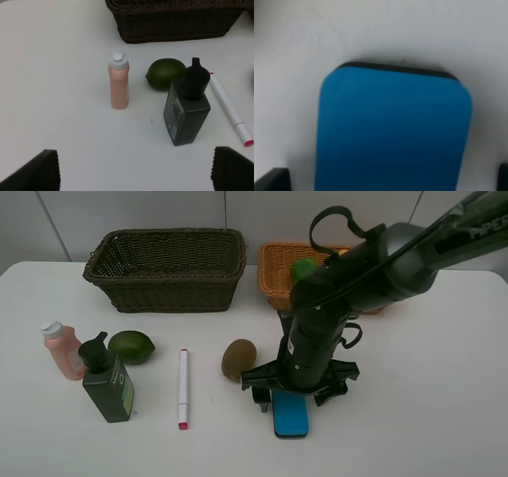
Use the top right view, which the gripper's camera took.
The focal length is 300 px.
measured fingertip distance to the blue eraser block near 389,143 (cm): 1.5
